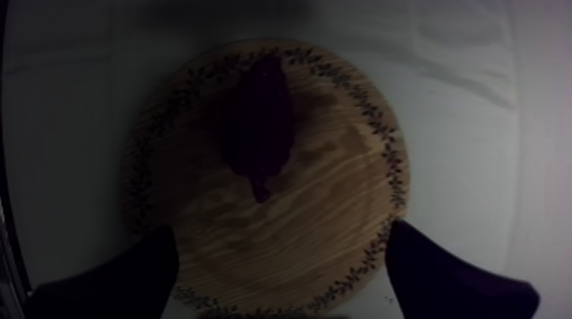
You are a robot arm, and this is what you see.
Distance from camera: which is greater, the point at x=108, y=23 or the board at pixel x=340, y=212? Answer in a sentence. Looking at the point at x=108, y=23 and the board at pixel x=340, y=212, the one further back is the board at pixel x=340, y=212.
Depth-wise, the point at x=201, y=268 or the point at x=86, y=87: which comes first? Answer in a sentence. Depth-wise, of the point at x=201, y=268 and the point at x=86, y=87, the nearer is the point at x=86, y=87.
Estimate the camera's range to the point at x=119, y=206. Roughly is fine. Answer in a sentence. Seen from the camera, the point at x=119, y=206 lies at a depth of 285 millimetres.
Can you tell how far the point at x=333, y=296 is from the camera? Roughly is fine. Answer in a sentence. From the lens, the point at x=333, y=296 is about 352 millimetres away.
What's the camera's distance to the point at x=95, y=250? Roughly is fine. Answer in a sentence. In camera coordinates, the point at x=95, y=250 has a depth of 281 millimetres.
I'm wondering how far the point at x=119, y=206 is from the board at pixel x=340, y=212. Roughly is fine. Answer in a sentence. The board at pixel x=340, y=212 and the point at x=119, y=206 sit about 228 millimetres from each other.
